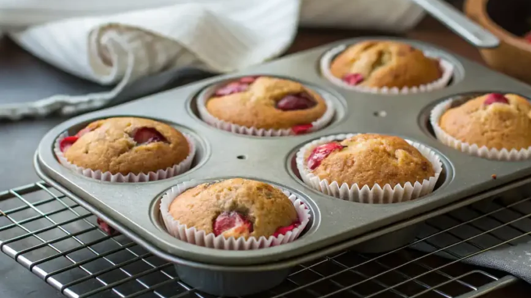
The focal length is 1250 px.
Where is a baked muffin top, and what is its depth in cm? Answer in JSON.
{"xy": [369, 161], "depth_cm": 62.4}
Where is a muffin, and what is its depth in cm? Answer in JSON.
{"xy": [234, 213], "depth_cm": 58.2}
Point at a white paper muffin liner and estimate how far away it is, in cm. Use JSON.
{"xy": [229, 240], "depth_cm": 56.6}
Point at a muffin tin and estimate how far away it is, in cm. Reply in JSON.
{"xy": [283, 172], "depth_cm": 62.6}
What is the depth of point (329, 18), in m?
0.880
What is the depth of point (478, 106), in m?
0.687
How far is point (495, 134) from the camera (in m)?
0.664
